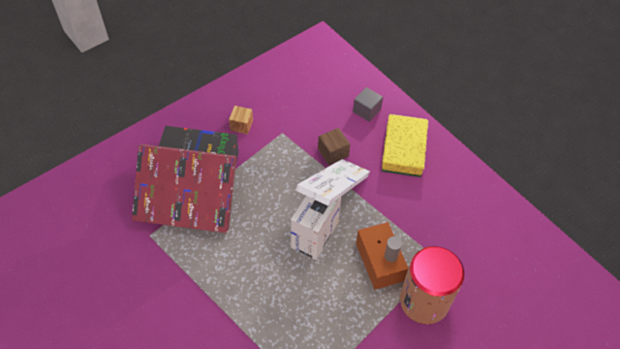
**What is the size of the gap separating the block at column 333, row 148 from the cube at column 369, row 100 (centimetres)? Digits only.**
6.9

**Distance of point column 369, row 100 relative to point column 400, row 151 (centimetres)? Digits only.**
11.5

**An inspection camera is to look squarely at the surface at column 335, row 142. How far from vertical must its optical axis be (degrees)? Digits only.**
1

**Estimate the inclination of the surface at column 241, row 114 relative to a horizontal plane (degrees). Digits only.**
0

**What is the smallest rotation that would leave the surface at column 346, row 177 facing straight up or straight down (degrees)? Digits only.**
40

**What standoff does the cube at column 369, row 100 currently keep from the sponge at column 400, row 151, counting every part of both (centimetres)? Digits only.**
2.8

